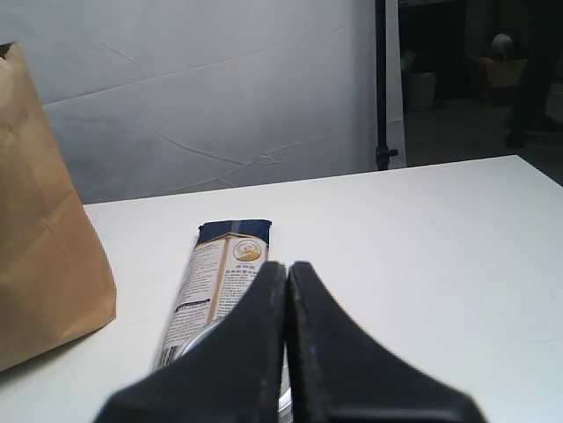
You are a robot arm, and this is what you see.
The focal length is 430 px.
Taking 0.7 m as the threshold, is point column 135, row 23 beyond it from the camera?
yes
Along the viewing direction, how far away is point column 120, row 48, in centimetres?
I'd estimate 89.5 cm.
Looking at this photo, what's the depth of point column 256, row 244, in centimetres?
52.5 cm from the camera.
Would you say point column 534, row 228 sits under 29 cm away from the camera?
no
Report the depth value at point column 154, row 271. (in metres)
Roughly 0.531 m.
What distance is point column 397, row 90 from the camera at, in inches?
Close to 37.4 in.
